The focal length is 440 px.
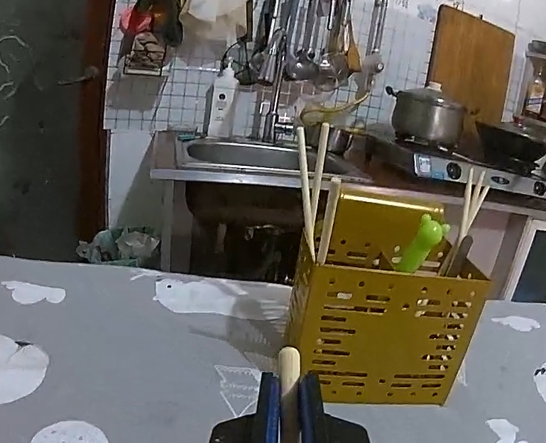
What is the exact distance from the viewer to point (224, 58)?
1.461 m

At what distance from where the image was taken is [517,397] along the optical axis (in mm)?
368

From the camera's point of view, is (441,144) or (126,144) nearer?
(441,144)

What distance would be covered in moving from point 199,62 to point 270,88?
0.266 metres

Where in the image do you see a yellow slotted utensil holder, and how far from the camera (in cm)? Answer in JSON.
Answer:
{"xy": [385, 334], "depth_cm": 32.8}

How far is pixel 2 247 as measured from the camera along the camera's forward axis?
59.88 inches

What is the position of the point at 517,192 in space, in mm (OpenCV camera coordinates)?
(832, -122, 1342)

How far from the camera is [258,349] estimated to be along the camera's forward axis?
1.322 ft

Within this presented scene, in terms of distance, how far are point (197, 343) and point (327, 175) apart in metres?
0.803

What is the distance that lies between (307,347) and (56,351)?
0.737ft

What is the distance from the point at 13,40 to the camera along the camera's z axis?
4.187ft

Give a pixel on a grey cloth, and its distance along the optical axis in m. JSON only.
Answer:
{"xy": [5, 416], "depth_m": 0.265}

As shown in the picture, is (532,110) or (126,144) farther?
(532,110)

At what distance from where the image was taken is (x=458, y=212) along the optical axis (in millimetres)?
1301

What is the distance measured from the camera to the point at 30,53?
1.313 meters

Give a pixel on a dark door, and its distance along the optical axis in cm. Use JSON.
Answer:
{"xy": [33, 62], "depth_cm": 132.8}

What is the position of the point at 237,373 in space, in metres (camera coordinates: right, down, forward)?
(-0.032, 0.131, 0.365)

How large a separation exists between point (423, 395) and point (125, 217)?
1429 mm

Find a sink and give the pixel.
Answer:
(246, 154)

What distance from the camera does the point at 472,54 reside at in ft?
5.391
